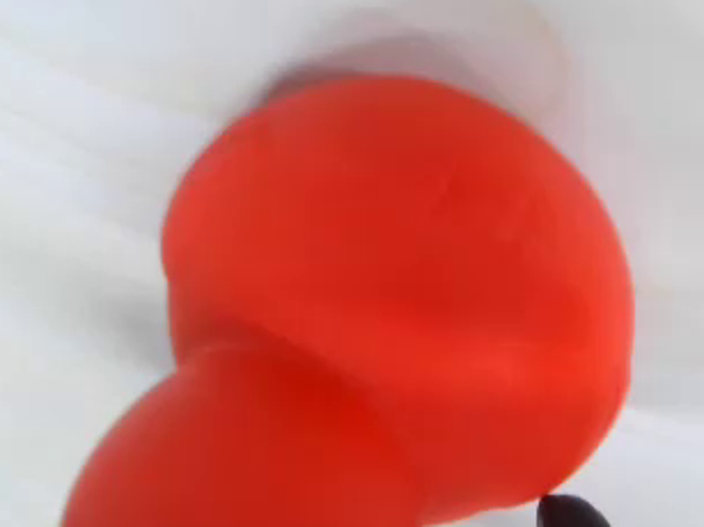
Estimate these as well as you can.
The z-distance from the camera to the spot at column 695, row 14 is 0.10 m.
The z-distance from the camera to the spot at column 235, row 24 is 0.13 m.
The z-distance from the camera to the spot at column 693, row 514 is 0.13 m.
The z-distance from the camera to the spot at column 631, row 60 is 0.11 m.
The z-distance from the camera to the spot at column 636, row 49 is 0.11 m.
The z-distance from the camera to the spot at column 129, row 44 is 0.14 m.
